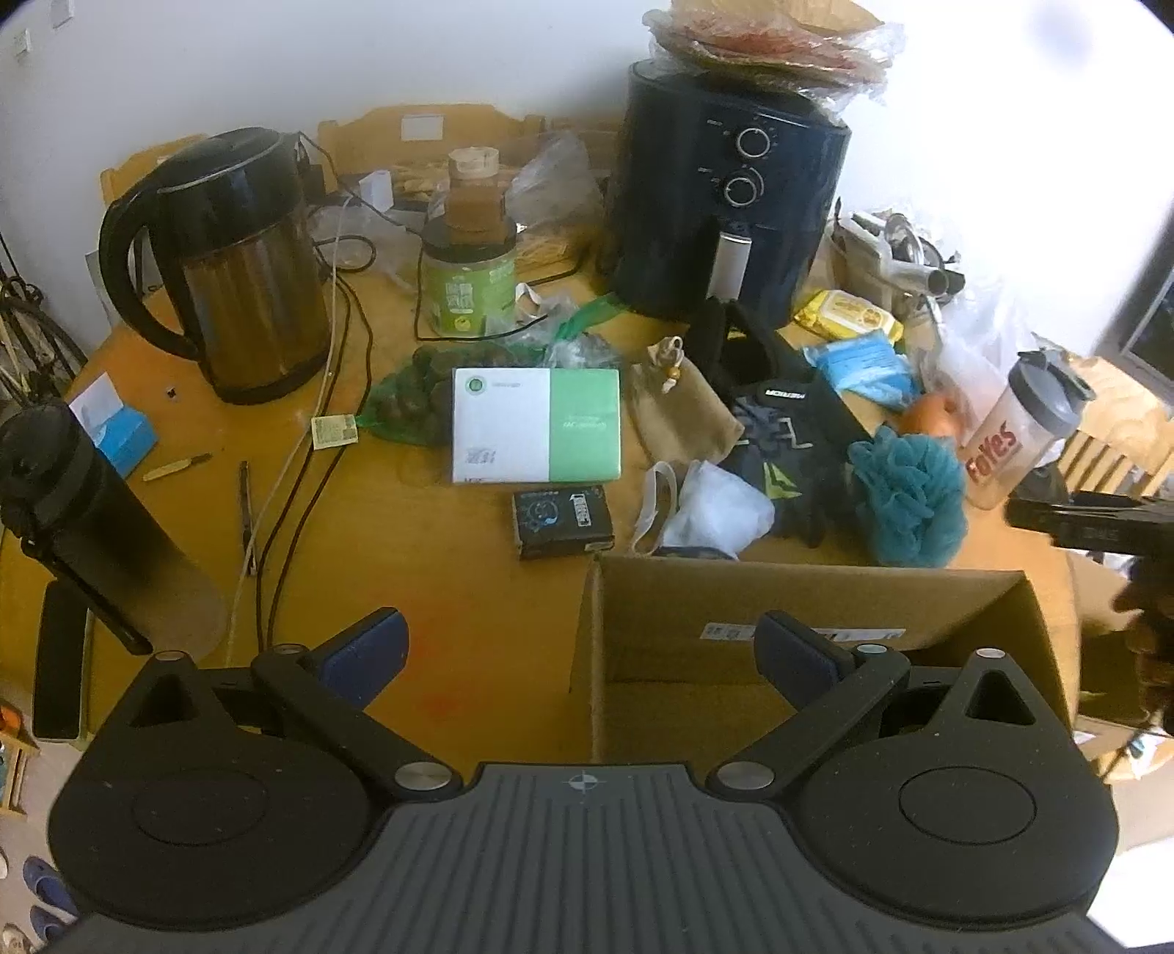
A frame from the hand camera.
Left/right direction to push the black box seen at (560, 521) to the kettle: left.
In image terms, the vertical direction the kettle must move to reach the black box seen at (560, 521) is down.
